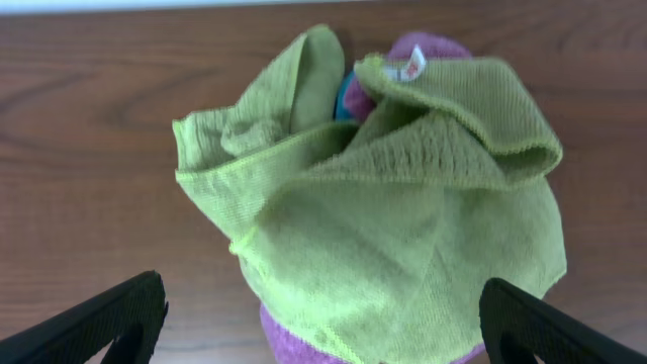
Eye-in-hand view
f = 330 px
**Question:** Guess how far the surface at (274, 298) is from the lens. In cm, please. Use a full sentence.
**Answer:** The depth of the surface at (274, 298) is 17.1 cm.

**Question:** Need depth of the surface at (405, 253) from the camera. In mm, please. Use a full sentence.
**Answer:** The camera is separated from the surface at (405, 253) by 173 mm.

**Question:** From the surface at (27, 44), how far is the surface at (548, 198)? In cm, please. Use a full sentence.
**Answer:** The real-world distance between the surface at (27, 44) and the surface at (548, 198) is approximately 45.6 cm.

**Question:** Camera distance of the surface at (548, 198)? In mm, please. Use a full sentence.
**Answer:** The distance from the camera to the surface at (548, 198) is 214 mm.

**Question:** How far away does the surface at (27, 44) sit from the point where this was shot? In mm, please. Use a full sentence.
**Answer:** The surface at (27, 44) appears at a camera distance of 305 mm.

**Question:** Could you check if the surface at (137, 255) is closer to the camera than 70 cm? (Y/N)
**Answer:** Y

